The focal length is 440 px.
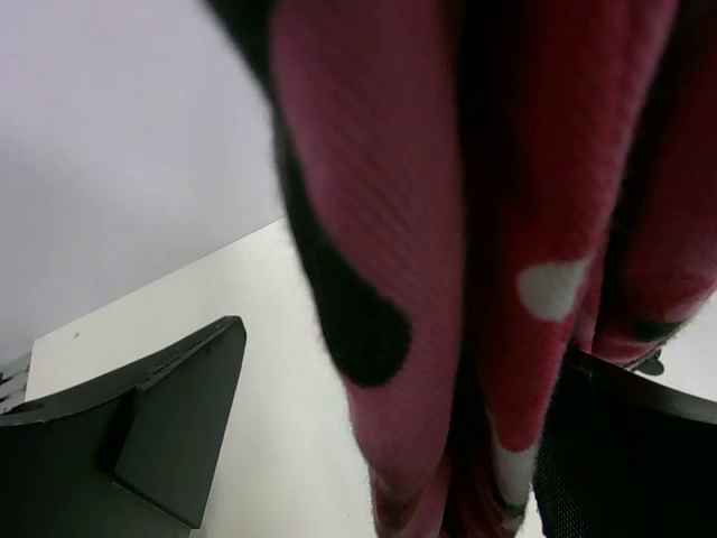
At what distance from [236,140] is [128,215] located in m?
0.16

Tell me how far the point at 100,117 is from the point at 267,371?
30.5 cm

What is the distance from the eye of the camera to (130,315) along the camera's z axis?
1.824 ft

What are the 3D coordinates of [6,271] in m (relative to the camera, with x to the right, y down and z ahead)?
(-0.413, 0.002, 0.499)

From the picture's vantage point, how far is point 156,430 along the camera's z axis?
0.09 meters

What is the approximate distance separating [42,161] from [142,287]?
7.84 inches

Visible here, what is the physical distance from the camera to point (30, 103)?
402 millimetres

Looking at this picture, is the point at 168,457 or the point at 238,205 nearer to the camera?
the point at 168,457

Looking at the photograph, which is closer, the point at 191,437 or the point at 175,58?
the point at 191,437

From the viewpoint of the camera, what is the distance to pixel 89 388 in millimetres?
87

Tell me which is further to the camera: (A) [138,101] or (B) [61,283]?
(B) [61,283]

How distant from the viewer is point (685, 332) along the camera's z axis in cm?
36.6

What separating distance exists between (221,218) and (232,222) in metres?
0.02

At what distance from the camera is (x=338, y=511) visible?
0.35 m

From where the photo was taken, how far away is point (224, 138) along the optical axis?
49.4 centimetres

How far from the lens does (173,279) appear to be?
1.894ft

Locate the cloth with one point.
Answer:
(448, 224)

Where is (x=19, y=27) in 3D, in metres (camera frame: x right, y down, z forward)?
(-0.290, -0.204, 0.365)
